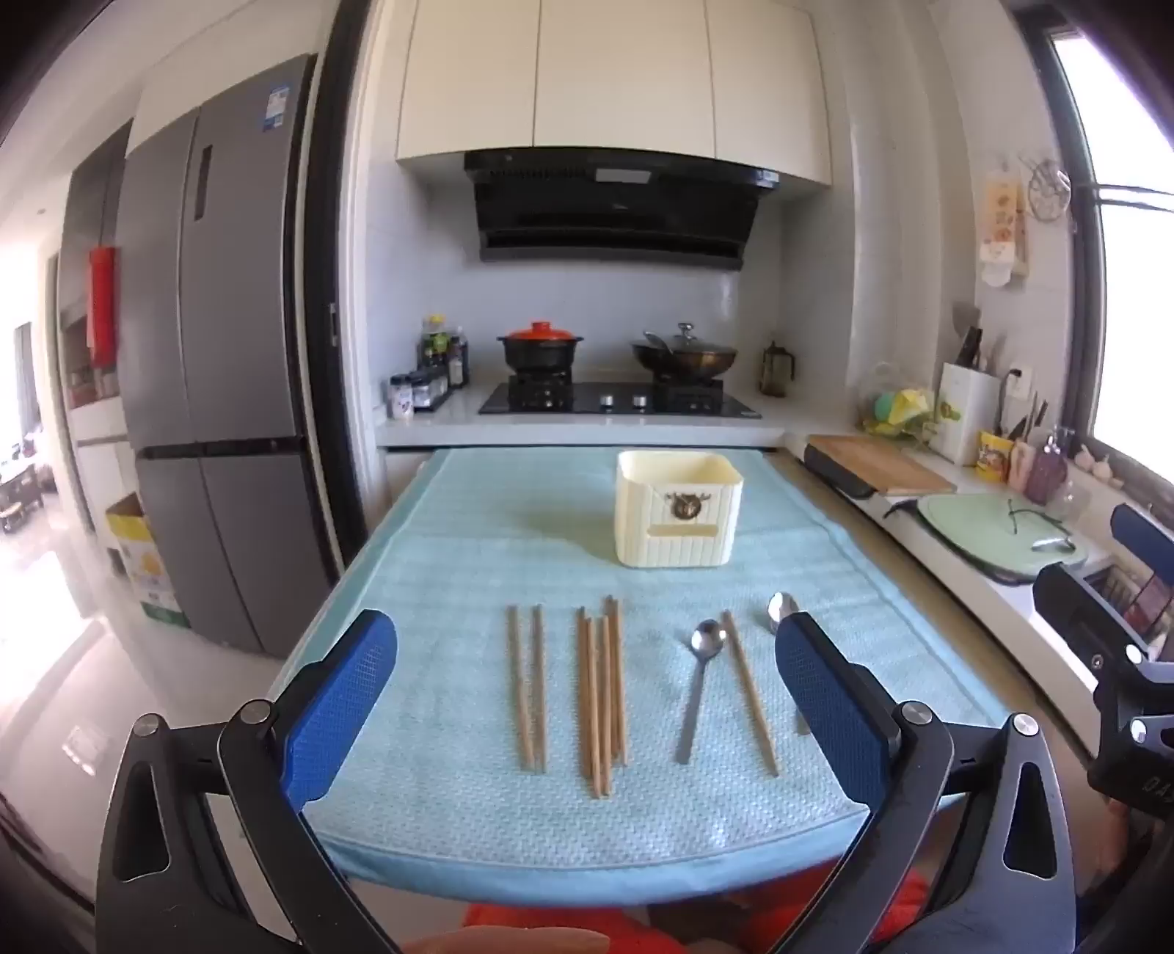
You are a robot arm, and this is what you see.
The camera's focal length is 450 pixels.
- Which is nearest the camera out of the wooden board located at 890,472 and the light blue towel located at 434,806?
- the light blue towel
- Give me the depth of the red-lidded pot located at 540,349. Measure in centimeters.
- 120.6 cm
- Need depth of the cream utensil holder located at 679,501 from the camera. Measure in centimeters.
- 56.5 cm
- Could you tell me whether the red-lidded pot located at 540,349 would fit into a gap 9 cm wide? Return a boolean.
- false
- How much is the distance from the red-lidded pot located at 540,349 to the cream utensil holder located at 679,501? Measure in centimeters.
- 78.9 cm
